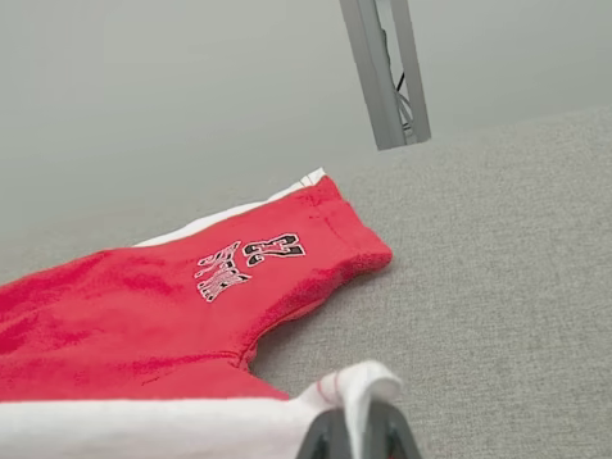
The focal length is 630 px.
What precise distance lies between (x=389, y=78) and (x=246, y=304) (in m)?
0.512

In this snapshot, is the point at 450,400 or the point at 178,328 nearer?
the point at 450,400

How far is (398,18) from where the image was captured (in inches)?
28.86

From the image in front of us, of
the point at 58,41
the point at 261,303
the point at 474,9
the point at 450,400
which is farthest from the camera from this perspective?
the point at 58,41

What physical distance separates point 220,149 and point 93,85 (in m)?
0.161

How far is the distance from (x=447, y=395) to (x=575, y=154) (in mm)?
215

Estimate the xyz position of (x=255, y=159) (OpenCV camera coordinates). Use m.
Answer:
(-0.062, -0.083, 0.827)

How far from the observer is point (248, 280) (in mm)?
333

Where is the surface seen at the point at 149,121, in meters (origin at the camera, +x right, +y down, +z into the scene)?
(-0.190, -0.127, 0.828)

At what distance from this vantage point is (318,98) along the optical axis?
0.782m

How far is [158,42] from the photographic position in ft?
2.563

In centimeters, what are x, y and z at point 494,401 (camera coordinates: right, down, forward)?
(7.2, 6.5, 23.1)

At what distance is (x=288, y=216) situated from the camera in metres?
0.384

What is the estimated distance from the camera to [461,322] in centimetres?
27.4

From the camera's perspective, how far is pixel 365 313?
30.0 centimetres

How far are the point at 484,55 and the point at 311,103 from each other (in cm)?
20.0

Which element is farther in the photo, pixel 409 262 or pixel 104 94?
pixel 104 94

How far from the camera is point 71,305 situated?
35.9cm

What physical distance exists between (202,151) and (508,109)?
0.372 meters

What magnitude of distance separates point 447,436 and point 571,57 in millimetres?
604

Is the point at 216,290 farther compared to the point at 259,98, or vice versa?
the point at 259,98

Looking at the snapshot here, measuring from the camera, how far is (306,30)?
74.9cm

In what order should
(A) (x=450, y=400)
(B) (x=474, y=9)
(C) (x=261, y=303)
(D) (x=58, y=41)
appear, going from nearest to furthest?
(A) (x=450, y=400), (C) (x=261, y=303), (B) (x=474, y=9), (D) (x=58, y=41)
